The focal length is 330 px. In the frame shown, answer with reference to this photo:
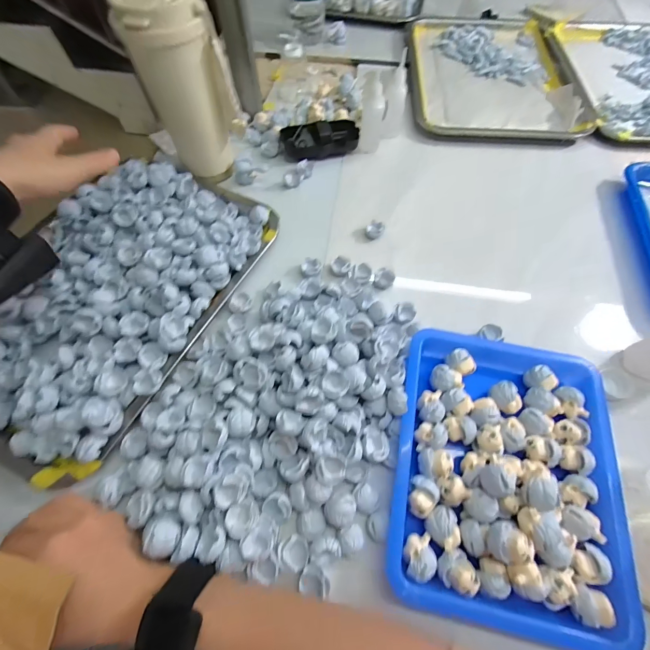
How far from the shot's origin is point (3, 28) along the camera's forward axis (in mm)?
1423

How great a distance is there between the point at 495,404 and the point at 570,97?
20.71 inches

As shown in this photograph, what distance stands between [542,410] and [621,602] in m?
0.13

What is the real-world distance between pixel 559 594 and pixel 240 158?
0.55 m

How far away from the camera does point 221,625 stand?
0.21m

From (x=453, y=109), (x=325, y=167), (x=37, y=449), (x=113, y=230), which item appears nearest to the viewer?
(x=37, y=449)

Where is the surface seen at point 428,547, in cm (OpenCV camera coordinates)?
(7.8, 16.8, 24.7)

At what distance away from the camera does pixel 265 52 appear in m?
0.61

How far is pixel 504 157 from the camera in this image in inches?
18.23

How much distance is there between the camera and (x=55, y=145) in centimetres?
31.1

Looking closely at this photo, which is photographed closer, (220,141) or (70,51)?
(220,141)

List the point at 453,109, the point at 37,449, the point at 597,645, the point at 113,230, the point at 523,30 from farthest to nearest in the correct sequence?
1. the point at 523,30
2. the point at 453,109
3. the point at 113,230
4. the point at 37,449
5. the point at 597,645

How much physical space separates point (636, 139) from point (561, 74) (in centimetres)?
17.5

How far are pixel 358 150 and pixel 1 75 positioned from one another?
2.47 m

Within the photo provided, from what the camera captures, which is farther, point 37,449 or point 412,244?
point 412,244

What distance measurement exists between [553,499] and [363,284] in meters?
0.25

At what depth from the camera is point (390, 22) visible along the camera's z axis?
24.54 inches

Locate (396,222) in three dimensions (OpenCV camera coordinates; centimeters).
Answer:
(9.3, -13.3, 42.6)

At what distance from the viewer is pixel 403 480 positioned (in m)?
0.27

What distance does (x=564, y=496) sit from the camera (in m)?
0.26

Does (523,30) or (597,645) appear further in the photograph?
(523,30)

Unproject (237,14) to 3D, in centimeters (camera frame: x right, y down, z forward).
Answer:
(-10.5, -37.5, 39.5)

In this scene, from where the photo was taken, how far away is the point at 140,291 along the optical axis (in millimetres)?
329
